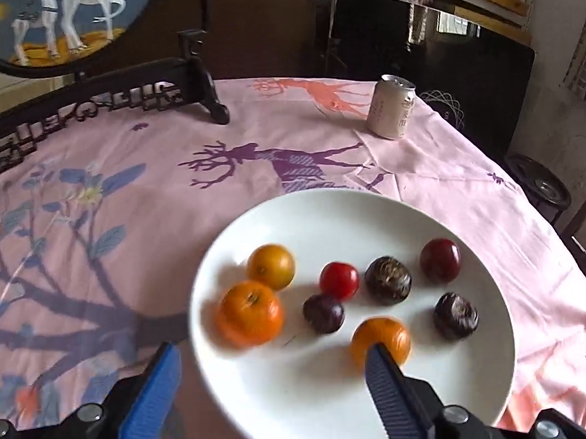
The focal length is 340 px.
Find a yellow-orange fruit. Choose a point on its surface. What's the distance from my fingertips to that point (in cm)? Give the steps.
Where the fingertips would meet: pixel (270, 347), depth ≈ 13.1 cm
Yellow-orange fruit: pixel (270, 266), depth ≈ 24.2 cm
Ahead = object depth − fingertip depth = 24.2 − 13.1 = 11.1 cm
Right of the fingertips ≈ 0.0 cm
Down from the fingertips ≈ -2.9 cm
Distance = √(ahead² + right² + down²) = √(11.1² + 0.0² + (-2.9)²) = 11.5 cm
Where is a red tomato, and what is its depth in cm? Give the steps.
Location: (339, 280)
Opposite edges: (321, 272), (358, 289)
Span in the image = √((358 − 321)² + (289 − 272)²) = 41 px
Physical span ≈ 3.2 cm
Depth = focal length × physical span ÷ span in the image = 340 × 3.2 ÷ 41 = 26.5 cm
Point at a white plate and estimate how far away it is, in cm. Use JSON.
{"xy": [305, 422], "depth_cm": 19.8}
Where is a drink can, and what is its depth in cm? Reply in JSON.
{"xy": [391, 106], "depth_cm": 43.3}
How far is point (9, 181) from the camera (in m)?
0.35
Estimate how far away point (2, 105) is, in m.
0.83
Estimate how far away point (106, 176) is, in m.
0.36
